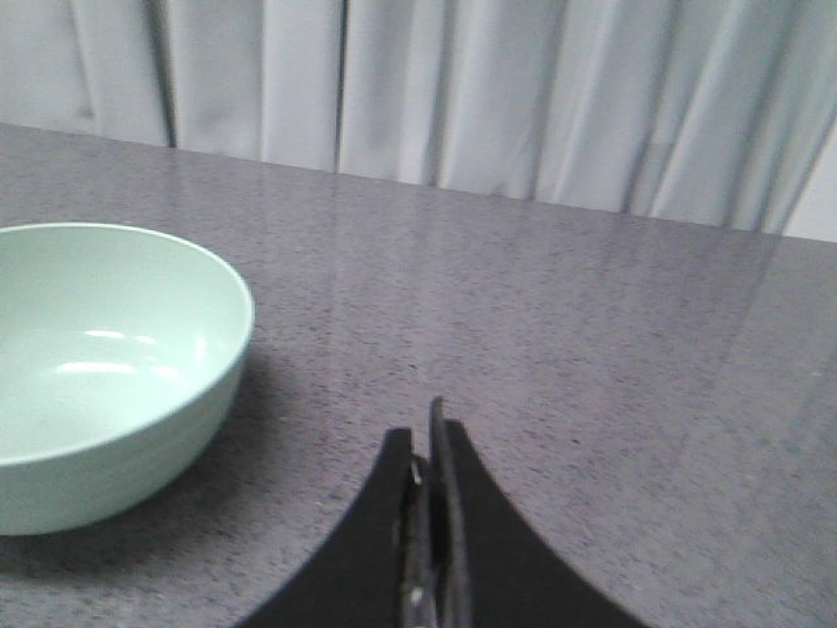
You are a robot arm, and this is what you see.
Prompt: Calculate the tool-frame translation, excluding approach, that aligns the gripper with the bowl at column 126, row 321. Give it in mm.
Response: 191mm left and 89mm down

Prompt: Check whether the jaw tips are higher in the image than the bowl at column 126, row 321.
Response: no

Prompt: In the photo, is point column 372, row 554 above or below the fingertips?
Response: below

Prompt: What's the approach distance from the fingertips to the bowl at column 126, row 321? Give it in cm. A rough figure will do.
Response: 29cm

